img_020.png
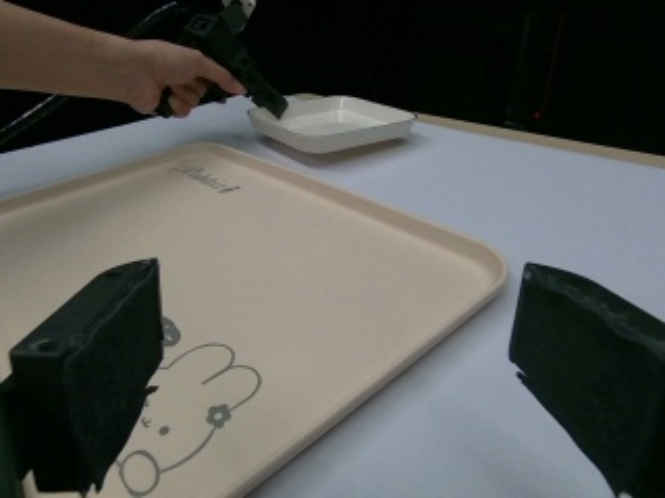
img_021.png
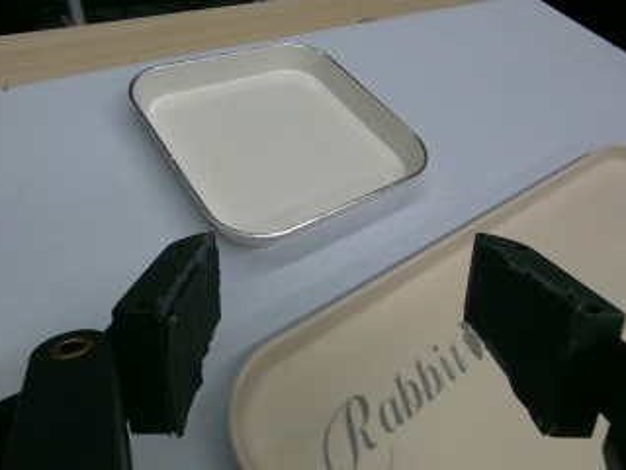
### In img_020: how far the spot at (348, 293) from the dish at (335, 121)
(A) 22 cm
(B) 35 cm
B

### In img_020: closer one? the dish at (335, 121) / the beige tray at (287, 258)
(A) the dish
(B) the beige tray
B

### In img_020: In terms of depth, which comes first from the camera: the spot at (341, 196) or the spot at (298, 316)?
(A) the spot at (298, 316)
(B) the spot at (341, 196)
A

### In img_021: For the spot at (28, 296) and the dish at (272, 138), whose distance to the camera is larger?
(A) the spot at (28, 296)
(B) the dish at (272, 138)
B

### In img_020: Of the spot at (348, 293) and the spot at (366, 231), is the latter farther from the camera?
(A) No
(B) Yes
B

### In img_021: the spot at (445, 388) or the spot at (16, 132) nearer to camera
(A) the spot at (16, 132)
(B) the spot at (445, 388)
B

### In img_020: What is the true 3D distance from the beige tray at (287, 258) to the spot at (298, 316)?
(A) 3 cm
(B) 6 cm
B

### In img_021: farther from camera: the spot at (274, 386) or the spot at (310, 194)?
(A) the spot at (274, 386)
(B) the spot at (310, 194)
B

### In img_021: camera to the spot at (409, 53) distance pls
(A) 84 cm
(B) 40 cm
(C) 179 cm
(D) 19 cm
B

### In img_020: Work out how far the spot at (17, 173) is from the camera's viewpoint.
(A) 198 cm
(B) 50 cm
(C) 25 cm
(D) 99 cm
B

